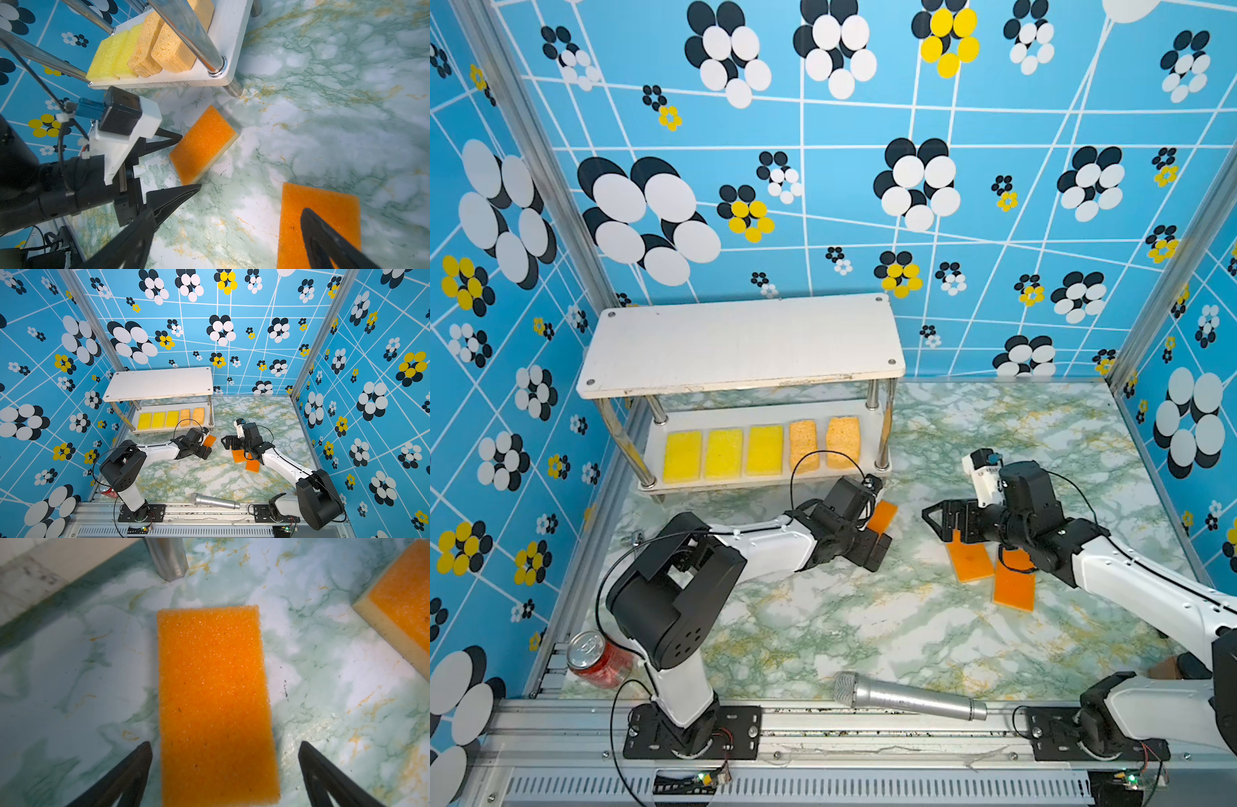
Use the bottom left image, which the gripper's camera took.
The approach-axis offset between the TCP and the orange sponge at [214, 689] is 1.8 centimetres.
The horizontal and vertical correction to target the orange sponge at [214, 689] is 0.6 centimetres to the left and 3.0 centimetres up.
